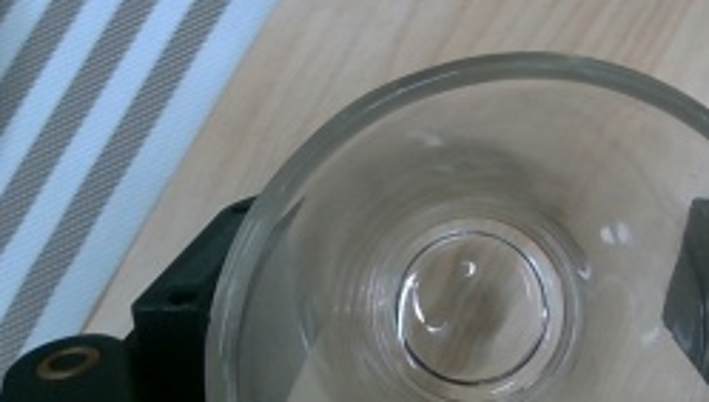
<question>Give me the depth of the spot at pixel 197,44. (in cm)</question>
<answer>22.2</answer>
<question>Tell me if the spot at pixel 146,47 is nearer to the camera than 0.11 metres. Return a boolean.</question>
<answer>False</answer>
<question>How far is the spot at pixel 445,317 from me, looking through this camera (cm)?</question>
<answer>16.5</answer>
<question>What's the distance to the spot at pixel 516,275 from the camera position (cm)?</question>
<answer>16.1</answer>
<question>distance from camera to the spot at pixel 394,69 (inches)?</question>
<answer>8.4</answer>
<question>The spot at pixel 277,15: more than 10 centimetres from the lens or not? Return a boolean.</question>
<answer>True</answer>
